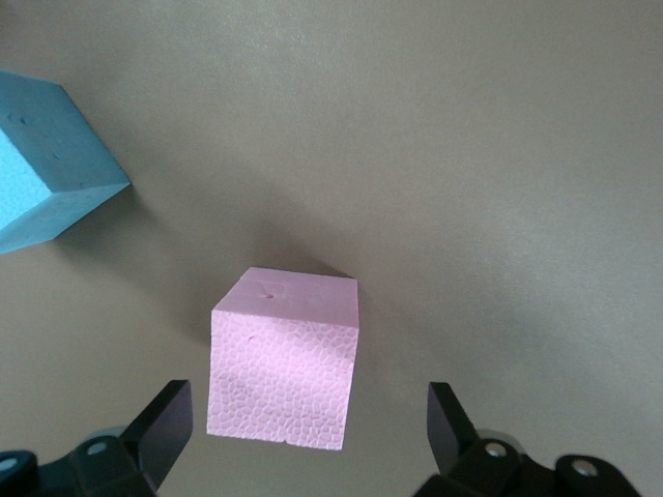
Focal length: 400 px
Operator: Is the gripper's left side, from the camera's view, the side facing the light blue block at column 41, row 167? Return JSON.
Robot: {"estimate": "yes"}
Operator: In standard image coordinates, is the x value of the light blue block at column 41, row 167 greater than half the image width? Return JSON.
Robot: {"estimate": "no"}
